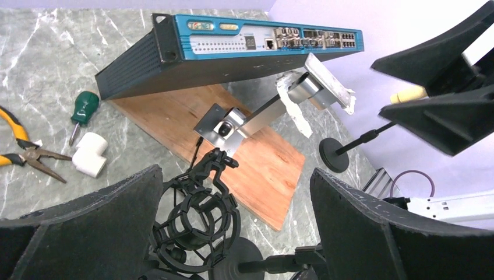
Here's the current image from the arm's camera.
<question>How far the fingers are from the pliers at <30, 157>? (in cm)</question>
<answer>37.3 cm</answer>
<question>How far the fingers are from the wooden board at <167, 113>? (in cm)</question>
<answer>39.8 cm</answer>
